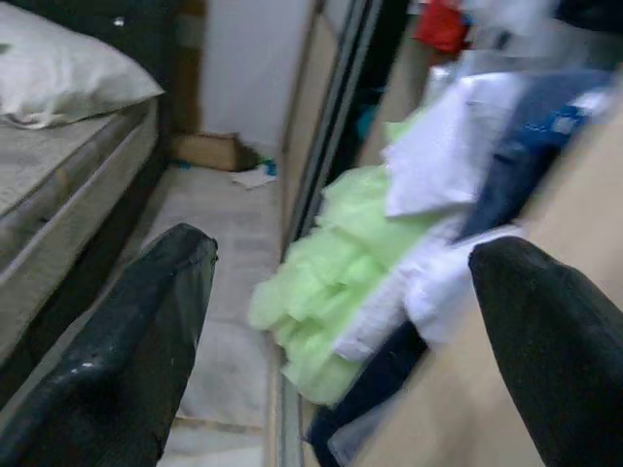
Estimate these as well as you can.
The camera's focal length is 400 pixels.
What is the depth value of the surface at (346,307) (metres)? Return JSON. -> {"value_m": 0.625}
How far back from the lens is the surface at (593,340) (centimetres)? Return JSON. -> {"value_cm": 6.2}
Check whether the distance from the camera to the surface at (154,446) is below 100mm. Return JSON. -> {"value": true}
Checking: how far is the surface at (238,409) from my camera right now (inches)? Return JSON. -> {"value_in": 35.1}
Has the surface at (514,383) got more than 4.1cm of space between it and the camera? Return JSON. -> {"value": true}
